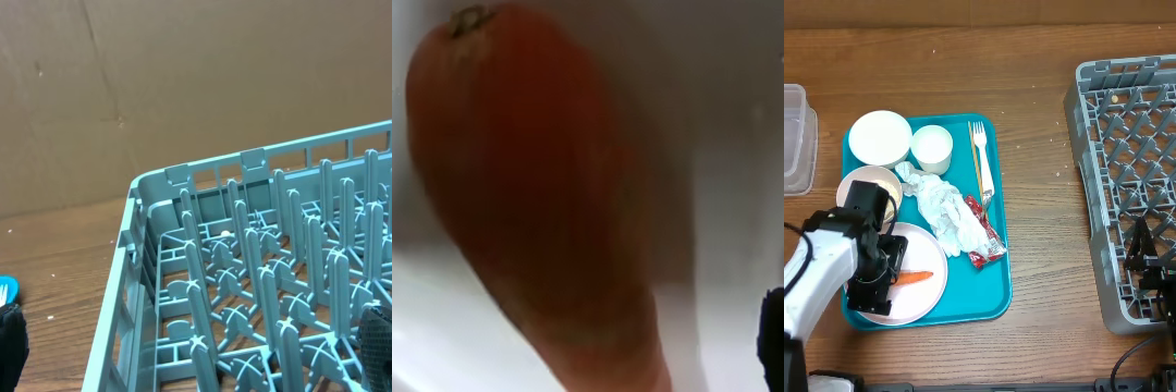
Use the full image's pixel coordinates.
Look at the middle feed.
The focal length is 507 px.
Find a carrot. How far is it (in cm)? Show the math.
Location: (535, 206)
Endpoints: (463, 252), (640, 180)
Span in the image = √((640 − 463)² + (252 − 180)²) = 191 px
Physical span ≈ 3.6 cm
Distance from the camera = focal length × physical span / span in the image = 507 × 3.6 / 191 = 9.6 cm
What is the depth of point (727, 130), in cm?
9.5
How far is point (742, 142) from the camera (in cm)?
9.6
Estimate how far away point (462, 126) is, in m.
0.08
